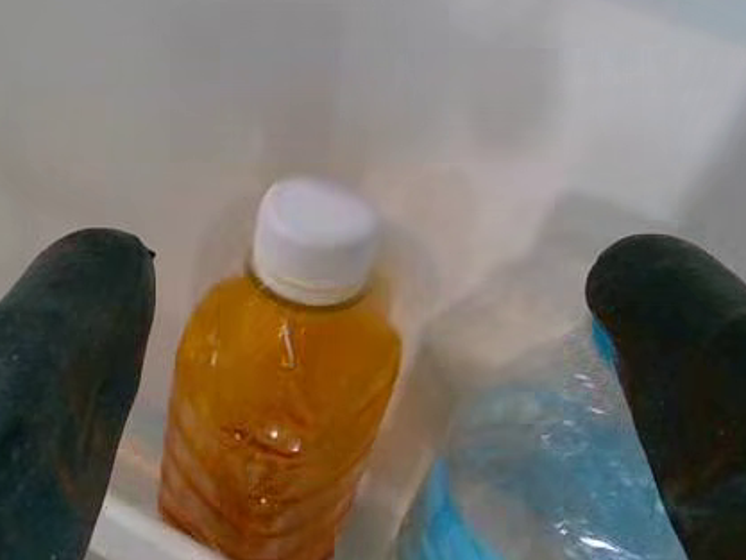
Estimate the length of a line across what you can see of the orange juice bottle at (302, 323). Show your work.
Actual size: about 9.5 cm
Endpoints: (219, 549), (350, 193)
Size in pixels = sqrt((350 - 219)^2 + (549 - 193)^2) = 379 px
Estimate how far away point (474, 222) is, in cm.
18.2
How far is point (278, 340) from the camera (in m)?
0.161
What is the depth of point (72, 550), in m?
0.069
